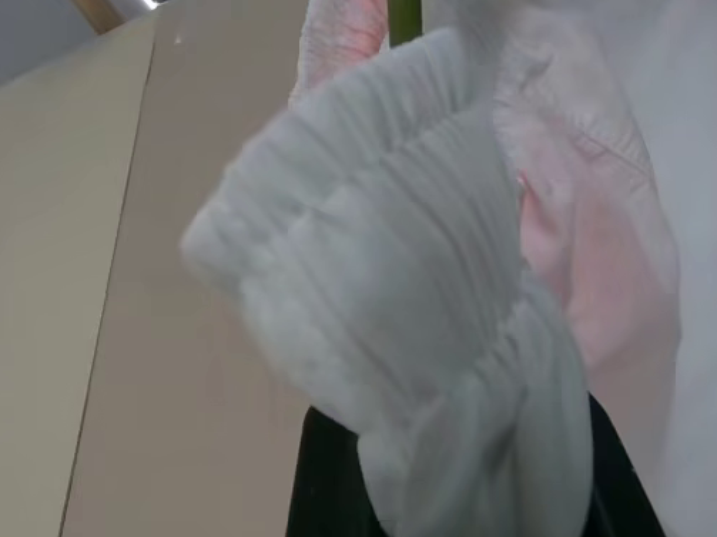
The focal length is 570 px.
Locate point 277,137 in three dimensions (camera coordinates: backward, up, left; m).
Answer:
(-0.073, 0.017, 0.010)

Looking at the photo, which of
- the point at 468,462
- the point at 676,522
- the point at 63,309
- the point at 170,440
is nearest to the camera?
the point at 468,462

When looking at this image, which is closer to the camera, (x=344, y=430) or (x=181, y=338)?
(x=344, y=430)

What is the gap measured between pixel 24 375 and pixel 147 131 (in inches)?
9.15

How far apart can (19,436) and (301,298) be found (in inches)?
13.46

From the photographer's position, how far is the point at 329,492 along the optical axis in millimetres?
70

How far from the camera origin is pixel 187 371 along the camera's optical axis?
1.019 feet

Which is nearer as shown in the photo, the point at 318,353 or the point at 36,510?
the point at 318,353

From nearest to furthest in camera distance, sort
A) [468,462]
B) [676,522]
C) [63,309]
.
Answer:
1. [468,462]
2. [676,522]
3. [63,309]

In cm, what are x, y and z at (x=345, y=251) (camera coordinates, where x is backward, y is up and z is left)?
(-7.3, 0.2, 0.2)

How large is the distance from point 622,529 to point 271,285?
53 millimetres

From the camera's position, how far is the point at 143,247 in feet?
1.314

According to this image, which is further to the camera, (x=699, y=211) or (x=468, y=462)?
(x=699, y=211)

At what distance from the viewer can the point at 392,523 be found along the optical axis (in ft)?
0.232

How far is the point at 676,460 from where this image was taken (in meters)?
0.187

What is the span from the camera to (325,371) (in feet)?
0.243

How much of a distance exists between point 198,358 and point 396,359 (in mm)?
259

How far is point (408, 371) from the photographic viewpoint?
0.074 meters

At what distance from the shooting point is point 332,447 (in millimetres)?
75

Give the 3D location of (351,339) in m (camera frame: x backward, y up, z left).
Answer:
(-0.073, -0.009, 0.001)

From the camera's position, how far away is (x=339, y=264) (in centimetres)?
7.4
